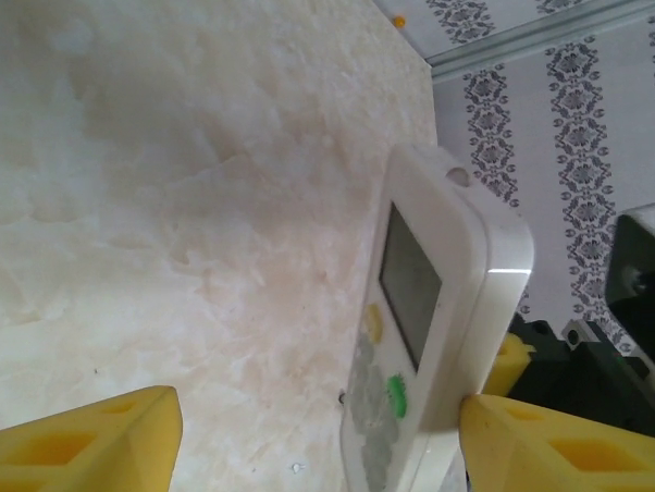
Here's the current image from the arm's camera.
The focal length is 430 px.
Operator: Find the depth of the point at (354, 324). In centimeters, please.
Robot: About 41.7 cm
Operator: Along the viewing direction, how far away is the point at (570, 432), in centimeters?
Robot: About 7.2 cm
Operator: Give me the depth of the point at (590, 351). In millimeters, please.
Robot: About 151 mm
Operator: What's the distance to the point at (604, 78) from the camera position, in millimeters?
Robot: About 663 mm
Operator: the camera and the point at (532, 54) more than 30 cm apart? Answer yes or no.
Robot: Yes
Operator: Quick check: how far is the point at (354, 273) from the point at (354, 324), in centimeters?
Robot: About 5.0 cm
